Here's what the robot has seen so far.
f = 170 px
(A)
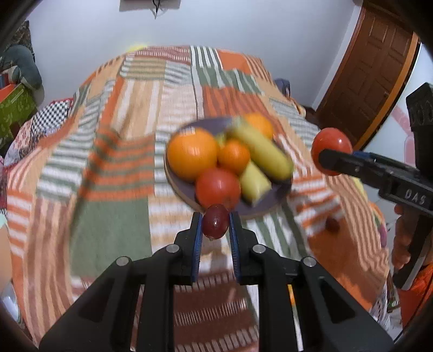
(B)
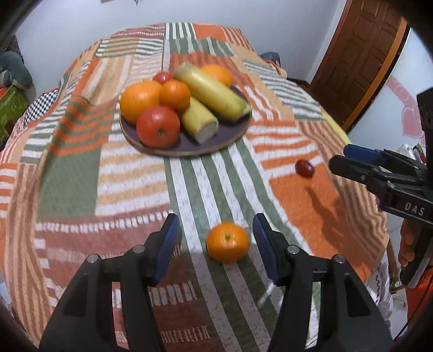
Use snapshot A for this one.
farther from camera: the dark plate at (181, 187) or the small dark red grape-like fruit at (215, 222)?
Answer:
dark plate
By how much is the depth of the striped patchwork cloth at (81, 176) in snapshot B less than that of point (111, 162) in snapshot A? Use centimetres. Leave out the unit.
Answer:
5.8
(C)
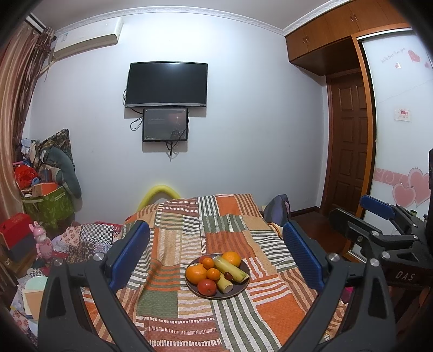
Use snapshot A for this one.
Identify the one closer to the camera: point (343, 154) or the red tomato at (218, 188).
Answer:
point (343, 154)
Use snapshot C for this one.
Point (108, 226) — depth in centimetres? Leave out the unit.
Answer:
81.1
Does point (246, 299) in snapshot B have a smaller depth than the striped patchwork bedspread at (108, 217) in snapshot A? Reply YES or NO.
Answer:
YES
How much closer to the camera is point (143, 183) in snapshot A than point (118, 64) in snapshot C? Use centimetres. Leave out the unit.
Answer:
92.1
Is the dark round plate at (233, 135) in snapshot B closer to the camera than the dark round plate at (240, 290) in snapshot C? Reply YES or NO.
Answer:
YES
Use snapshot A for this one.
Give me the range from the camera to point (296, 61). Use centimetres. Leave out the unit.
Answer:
129.7
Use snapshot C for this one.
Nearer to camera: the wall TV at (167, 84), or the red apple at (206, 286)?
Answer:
red apple
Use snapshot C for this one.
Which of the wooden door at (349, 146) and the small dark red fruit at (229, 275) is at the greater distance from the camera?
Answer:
wooden door
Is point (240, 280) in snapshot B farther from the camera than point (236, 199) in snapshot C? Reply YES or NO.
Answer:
NO
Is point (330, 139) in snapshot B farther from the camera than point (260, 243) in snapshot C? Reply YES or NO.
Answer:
NO
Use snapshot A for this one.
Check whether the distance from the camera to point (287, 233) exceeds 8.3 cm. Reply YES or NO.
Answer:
YES
